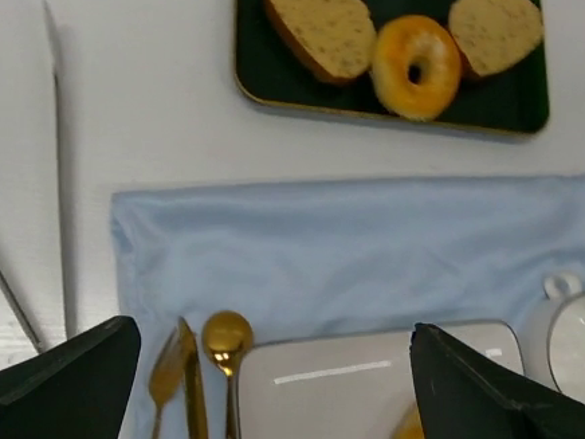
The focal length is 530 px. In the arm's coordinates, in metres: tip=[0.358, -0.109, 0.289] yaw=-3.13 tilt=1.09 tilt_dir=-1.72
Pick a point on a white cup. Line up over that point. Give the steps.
White cup: pixel (582, 340)
Spot straight below the gripper: (186, 355)
Offset right in the image: about 0.365 m
Offset up in the image: about 0.017 m
Image right, in the arm's axes = (cos(yaw), sin(yaw)) = (cos(-3.13), sin(-3.13)) = (-1.000, -0.012)
Image up, in the arm's axes = (-sin(yaw), cos(yaw)) = (0.012, -1.000)
Move = offset right * image right + offset up * image up = 0.365 * (-1.000, -0.012) + 0.017 * (0.012, -1.000) = (-0.365, -0.021) m
New position = tip + move = (0.358, -0.109) + (-0.365, -0.021) = (-0.007, -0.130) m
Length of the move = sqrt((-0.365)^2 + (-0.021)^2) = 0.366 m
Lined up already (within 0.02 m)? 0.366 >= 0.02, so no
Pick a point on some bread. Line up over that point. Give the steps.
Bread: pixel (314, 11)
Spot straight below the gripper: (186, 355)
Offset right in the image: about 0.092 m
Offset up in the image: about 0.291 m
Image right, in the arm's axes = (cos(yaw), sin(yaw)) = (cos(-3.13), sin(-3.13)) = (-1.000, -0.012)
Image up, in the arm's axes = (-sin(yaw), cos(yaw)) = (0.012, -1.000)
Move = offset right * image right + offset up * image up = 0.092 * (-1.000, -0.012) + 0.291 * (0.012, -1.000) = (-0.089, -0.292) m
New position = tip + move = (0.358, -0.109) + (-0.089, -0.292) = (0.269, -0.401) m
Length of the move = sqrt((-0.089)^2 + (-0.292)^2) = 0.305 m
Lined up already (within 0.02 m)? 0.305 >= 0.02, so no
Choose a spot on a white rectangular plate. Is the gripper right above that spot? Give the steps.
White rectangular plate: pixel (324, 402)
Spot straight below the gripper: (186, 355)
Offset right in the image: about 0.109 m
Offset up in the image: about -0.036 m
Image right, in the arm's axes = (cos(yaw), sin(yaw)) = (cos(-3.13), sin(-3.13)) = (-1.000, -0.012)
Image up, in the arm's axes = (-sin(yaw), cos(yaw)) = (0.012, -1.000)
Move = offset right * image right + offset up * image up = 0.109 * (-1.000, -0.012) + (-0.036) * (0.012, -1.000) = (-0.109, 0.035) m
New position = tip + move = (0.358, -0.109) + (-0.109, 0.035) = (0.249, -0.074) m
Length of the move = sqrt((-0.109)^2 + 0.035^2) = 0.114 m
Lined up (within 0.02 m)? 0.114 >= 0.02, so no
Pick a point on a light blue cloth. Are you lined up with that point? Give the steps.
Light blue cloth: pixel (314, 259)
Spot straight below the gripper: (186, 355)
Offset right in the image: about 0.102 m
Offset up in the image: about 0.080 m
Image right, in the arm's axes = (cos(yaw), sin(yaw)) = (cos(-3.13), sin(-3.13)) = (-1.000, -0.012)
Image up, in the arm's axes = (-sin(yaw), cos(yaw)) = (0.012, -1.000)
Move = offset right * image right + offset up * image up = 0.102 * (-1.000, -0.012) + 0.080 * (0.012, -1.000) = (-0.101, -0.081) m
New position = tip + move = (0.358, -0.109) + (-0.101, -0.081) = (0.257, -0.190) m
Length of the move = sqrt((-0.101)^2 + (-0.081)^2) = 0.129 m
Lined up (within 0.02 m)? 0.129 >= 0.02, so no
